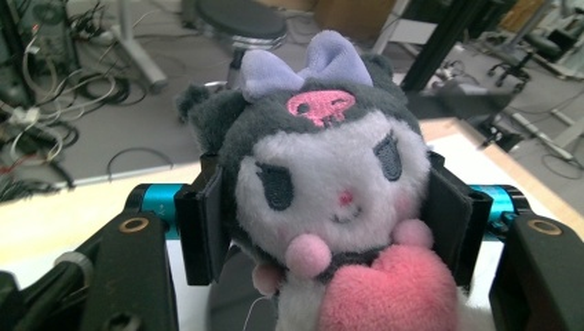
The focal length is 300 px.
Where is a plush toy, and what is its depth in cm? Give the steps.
Position in the image: (313, 135)
Edges: (234, 238), (428, 159)
Span in the image = √((428 − 234)² + (238 − 159)²) = 209 px
Actual span ≈ 6.2 cm
Depth = focal length × actual span / span in the image = 300 × 6.2 / 209 = 8.9 cm
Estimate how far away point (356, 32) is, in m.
2.526
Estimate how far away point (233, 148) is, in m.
0.088
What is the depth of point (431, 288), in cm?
6.5
